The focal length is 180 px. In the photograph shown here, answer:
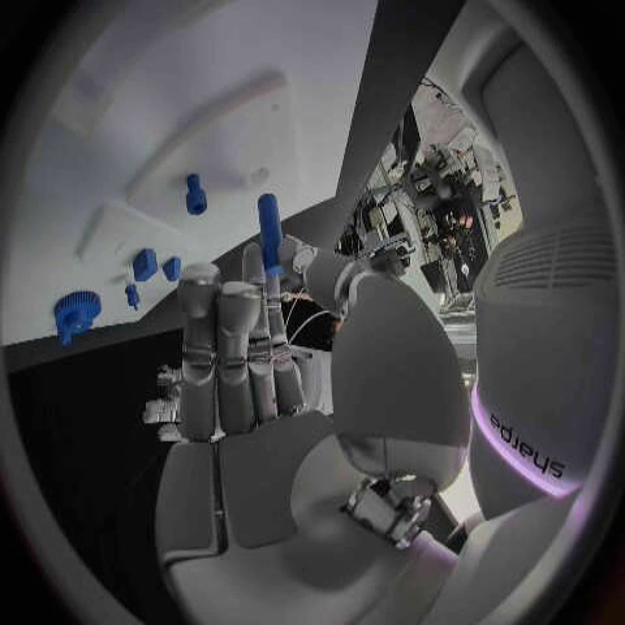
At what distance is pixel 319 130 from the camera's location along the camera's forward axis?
0.11 meters

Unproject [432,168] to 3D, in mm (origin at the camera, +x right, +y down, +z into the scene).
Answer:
(1632, -1495, 1645)

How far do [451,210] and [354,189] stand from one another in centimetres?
276.1

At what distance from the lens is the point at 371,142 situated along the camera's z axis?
0.14 m

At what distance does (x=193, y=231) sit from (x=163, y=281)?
0.10 metres

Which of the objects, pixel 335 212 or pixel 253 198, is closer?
pixel 253 198

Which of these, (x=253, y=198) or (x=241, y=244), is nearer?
(x=253, y=198)

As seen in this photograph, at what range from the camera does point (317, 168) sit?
0.15m

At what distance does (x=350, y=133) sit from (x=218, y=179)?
11.6cm

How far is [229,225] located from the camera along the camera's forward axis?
0.17 metres

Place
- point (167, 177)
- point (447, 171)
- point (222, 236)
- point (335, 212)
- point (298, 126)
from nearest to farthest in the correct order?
point (167, 177), point (298, 126), point (222, 236), point (335, 212), point (447, 171)

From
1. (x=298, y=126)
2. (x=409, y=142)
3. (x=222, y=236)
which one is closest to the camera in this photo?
(x=298, y=126)

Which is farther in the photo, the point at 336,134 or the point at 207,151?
the point at 336,134

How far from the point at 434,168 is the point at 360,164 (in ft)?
8.37

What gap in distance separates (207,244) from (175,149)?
0.12m

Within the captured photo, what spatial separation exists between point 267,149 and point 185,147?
57 mm

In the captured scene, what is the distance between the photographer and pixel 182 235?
13.4 centimetres

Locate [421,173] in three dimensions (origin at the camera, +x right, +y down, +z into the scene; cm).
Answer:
(155.9, -151.8, 182.5)

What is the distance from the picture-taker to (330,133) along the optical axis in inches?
4.43

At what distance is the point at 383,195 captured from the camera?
3.945 ft

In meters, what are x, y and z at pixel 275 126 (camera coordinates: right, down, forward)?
(-0.021, -0.096, 0.088)

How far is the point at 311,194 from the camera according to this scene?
19.4 centimetres

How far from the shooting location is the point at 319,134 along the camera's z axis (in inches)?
4.33
